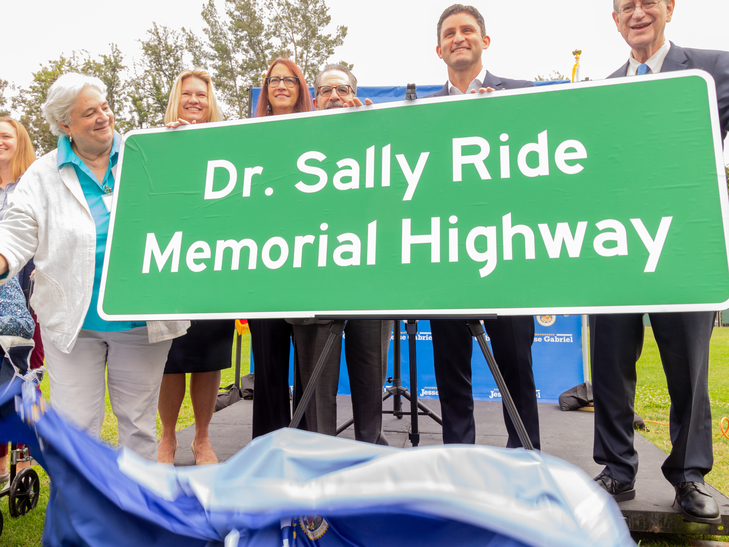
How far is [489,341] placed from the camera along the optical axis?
10.2 feet

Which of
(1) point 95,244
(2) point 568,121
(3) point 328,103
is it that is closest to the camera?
(2) point 568,121

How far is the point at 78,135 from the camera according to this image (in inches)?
95.8

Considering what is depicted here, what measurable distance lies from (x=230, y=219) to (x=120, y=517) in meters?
1.11

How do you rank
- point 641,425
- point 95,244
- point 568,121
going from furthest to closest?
point 641,425 → point 95,244 → point 568,121

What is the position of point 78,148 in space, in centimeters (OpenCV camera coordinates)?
(-126, -55, 250)

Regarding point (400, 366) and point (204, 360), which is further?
point (400, 366)

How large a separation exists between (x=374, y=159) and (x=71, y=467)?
152 cm

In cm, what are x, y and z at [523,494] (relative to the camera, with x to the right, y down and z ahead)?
(39, 55, 150)

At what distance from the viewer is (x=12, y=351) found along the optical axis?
101 inches

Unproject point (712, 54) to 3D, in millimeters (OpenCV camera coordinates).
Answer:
(1399, -886, 2431)

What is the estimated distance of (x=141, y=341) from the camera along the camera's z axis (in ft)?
7.93

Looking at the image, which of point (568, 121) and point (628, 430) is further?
point (628, 430)

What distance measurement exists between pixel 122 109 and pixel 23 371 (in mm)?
25991

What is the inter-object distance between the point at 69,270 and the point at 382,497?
5.23 feet

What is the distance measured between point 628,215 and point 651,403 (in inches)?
200

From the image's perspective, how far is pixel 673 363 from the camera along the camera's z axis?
7.75ft

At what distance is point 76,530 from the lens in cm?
207

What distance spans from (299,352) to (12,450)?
69.9 inches

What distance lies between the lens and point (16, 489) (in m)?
2.75

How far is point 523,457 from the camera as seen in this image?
1604mm

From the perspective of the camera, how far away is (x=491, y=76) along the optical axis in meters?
2.82

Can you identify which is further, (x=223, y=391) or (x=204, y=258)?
(x=223, y=391)
